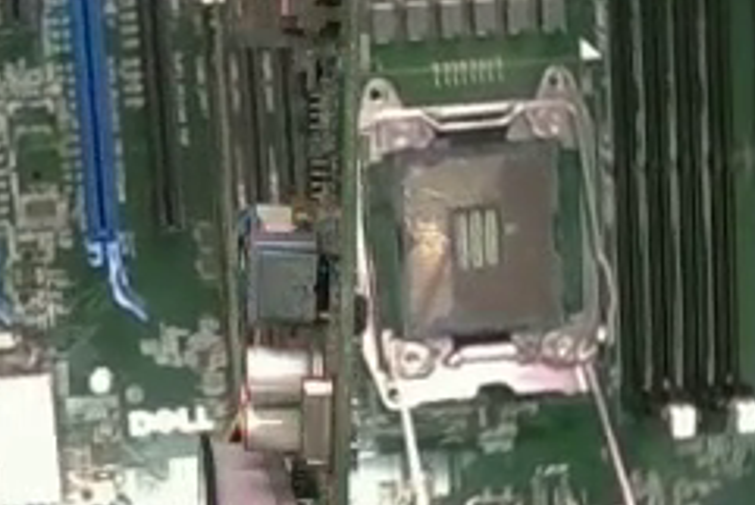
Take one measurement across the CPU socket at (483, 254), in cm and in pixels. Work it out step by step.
True size ≈ 8.7 cm
Opposite edges: (476, 105), (491, 387)
Size in the image = √((491 - 476)² + (387 - 105)²) = 282 px
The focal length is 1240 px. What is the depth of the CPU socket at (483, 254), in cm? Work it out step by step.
Distance from the camera = focal length · true size / size in the image = 1240 · 8.7 / 282 = 38.3 cm
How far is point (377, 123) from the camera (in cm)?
38.1
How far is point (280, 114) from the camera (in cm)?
38.0
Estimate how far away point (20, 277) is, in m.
0.39
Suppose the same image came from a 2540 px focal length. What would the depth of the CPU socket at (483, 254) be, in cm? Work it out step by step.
Distance from the camera = focal length · true size / size in the image = 2540 · 8.7 / 282 = 78.4 cm
